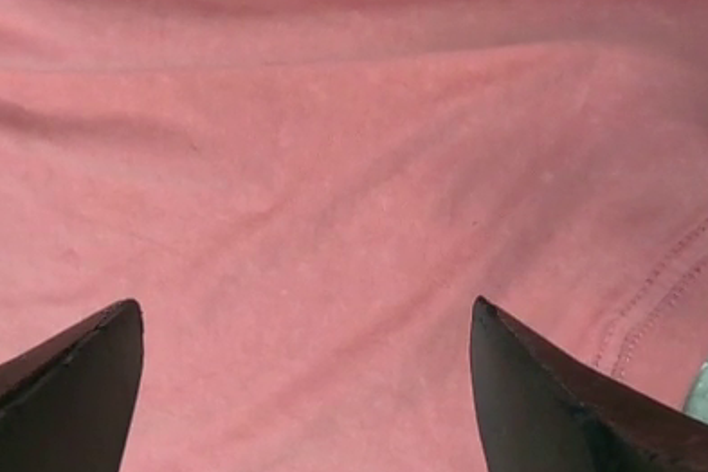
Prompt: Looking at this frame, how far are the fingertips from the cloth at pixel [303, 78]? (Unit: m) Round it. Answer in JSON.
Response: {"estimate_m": 0.10}

